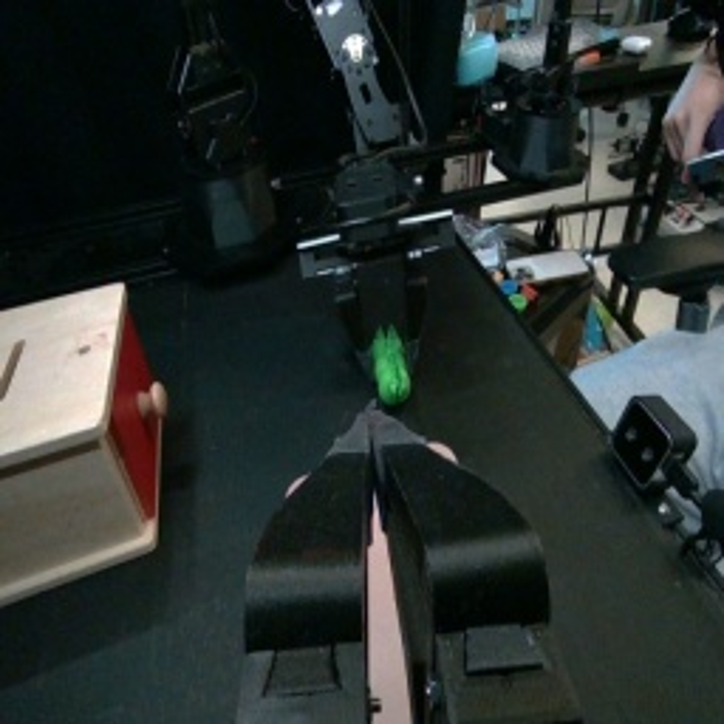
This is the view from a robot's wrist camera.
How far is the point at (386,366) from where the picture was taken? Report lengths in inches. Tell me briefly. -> About 16.9 in from the camera.
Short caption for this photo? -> Robot grippers at a black tabletop
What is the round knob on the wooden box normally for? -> Pulling it open
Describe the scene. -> A black gripper reaches over a dark tabletop toward a small green object, with another robot arm facing it. A wooden box with a red side and a round knob sits on the left. On the right are a small camera-like device, part of a person and a cluttered work area.
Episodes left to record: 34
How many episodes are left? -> 34 episodes
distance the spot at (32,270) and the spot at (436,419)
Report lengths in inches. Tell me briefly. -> 23.6 in
